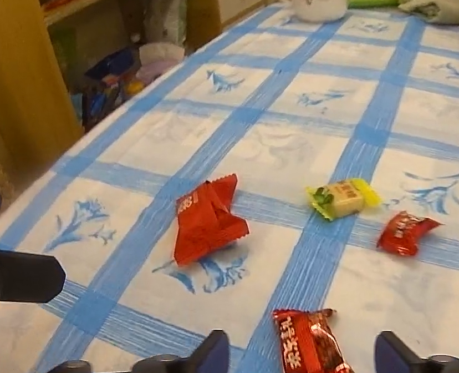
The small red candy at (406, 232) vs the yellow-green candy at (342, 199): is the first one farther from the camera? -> No.
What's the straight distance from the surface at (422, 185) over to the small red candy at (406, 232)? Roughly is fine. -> 68mm.
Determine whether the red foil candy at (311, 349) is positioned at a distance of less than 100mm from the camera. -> No.
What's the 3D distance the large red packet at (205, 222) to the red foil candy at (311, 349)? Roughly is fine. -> 100mm.
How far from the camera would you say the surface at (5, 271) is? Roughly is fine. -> 135mm.
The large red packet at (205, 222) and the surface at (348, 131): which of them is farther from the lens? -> The surface at (348, 131).
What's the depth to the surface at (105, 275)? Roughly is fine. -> 260mm.
